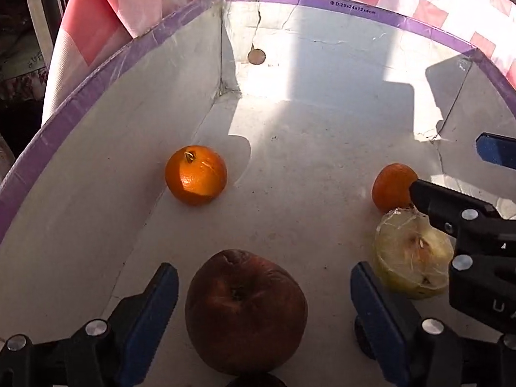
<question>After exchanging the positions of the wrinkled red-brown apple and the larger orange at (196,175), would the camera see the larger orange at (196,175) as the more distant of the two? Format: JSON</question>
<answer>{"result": "no"}</answer>
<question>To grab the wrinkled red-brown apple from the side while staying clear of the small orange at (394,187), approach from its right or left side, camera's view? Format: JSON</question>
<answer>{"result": "left"}</answer>
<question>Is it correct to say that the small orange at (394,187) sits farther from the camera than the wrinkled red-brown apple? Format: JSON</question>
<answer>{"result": "yes"}</answer>
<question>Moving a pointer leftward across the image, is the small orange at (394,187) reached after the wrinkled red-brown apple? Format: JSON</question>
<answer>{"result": "no"}</answer>
